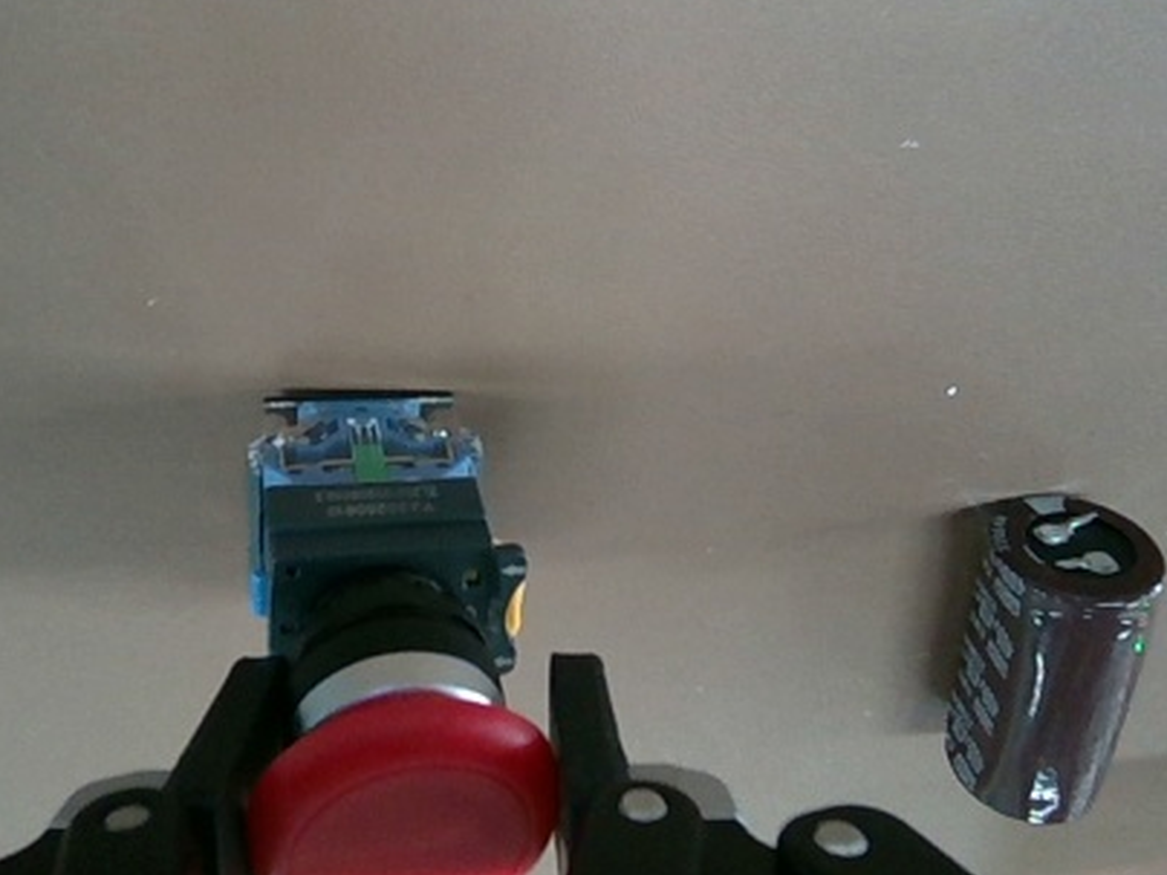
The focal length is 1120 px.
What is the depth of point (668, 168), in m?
0.181
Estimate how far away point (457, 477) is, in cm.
17.6
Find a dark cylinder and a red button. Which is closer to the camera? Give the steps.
Dark cylinder: at (1067, 590), depth ≈ 20.3 cm
Red button: at (411, 807), depth ≈ 12.8 cm
Compare the depths: 12.8 < 20.3
Closer to the camera: red button
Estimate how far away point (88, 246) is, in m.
0.177
